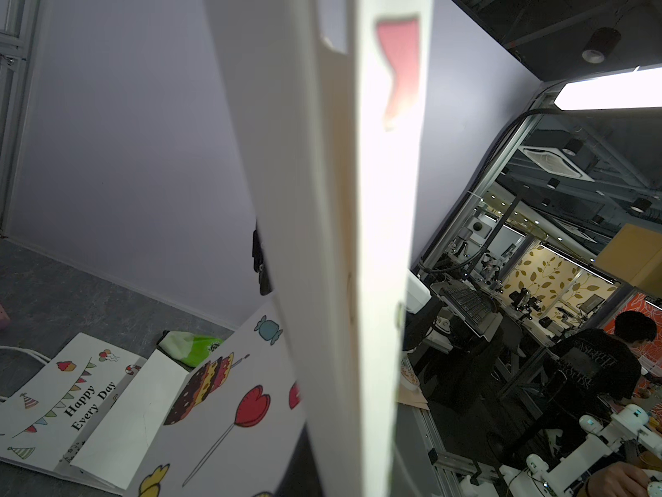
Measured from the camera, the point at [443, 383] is 1985 mm away.
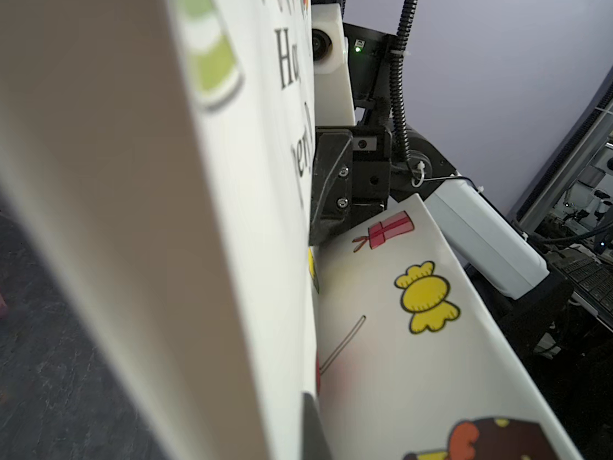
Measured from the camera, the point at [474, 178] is 722 mm away.
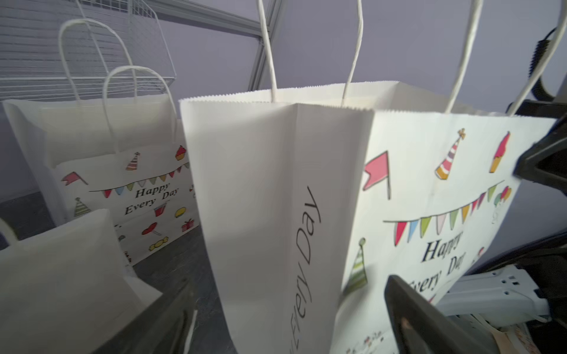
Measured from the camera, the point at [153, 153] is 295 mm away.
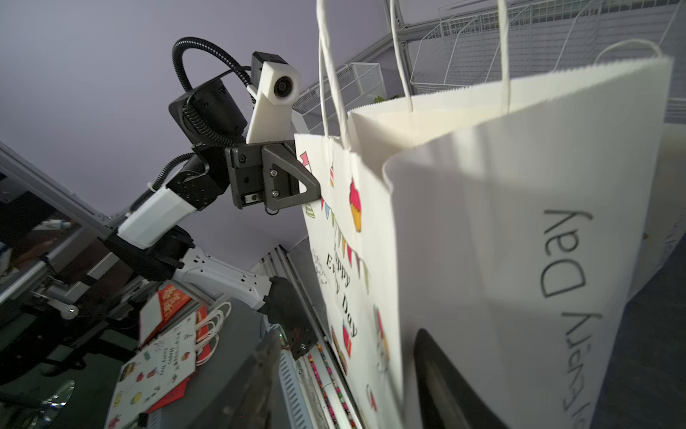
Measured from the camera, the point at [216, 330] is 749 mm away.
